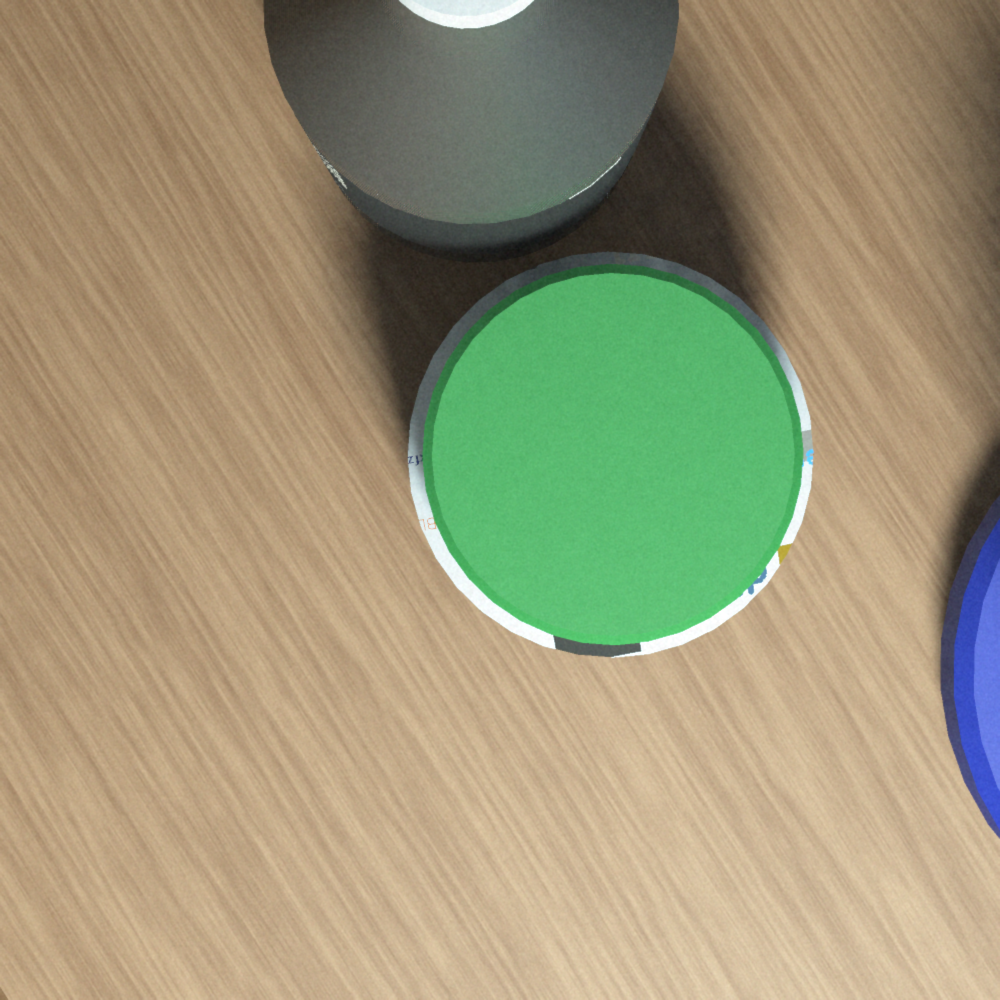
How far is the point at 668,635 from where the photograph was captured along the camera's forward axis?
817mm

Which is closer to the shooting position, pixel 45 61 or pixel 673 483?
pixel 673 483

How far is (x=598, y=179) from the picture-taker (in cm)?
76.1

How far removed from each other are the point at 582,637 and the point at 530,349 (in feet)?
0.197

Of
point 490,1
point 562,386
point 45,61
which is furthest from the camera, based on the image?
point 45,61

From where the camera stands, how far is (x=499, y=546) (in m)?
0.815

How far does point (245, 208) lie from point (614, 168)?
0.158 metres

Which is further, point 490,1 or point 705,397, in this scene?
point 705,397

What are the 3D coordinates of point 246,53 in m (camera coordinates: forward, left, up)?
(0.910, 0.058, 0.102)

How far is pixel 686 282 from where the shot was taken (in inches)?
32.13

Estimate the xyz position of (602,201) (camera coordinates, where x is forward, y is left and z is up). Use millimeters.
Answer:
(886, -23, 67)

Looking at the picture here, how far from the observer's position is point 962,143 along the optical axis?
0.910 m

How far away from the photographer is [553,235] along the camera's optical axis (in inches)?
34.14

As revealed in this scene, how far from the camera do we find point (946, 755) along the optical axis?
0.911 metres

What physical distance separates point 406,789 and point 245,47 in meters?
0.174

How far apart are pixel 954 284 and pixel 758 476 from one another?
11.7 cm

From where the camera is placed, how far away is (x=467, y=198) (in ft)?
2.359
